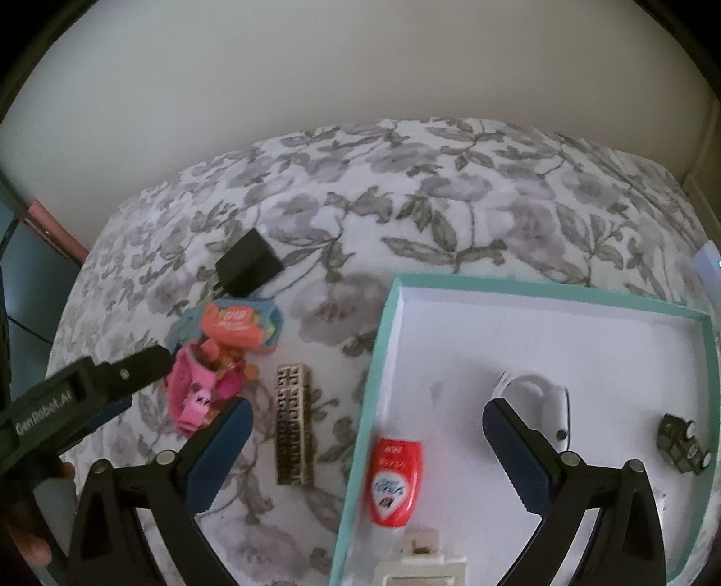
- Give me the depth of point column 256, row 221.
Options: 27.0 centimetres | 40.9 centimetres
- 27.0 centimetres
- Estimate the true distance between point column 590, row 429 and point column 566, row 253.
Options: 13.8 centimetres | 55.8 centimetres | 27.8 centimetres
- 13.8 centimetres
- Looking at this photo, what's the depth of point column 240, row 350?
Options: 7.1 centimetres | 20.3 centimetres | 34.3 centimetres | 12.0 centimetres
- 20.3 centimetres
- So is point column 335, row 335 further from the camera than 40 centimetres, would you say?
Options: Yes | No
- No
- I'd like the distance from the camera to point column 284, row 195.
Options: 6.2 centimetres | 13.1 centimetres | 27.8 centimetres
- 27.8 centimetres
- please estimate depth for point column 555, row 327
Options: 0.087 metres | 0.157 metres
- 0.157 metres
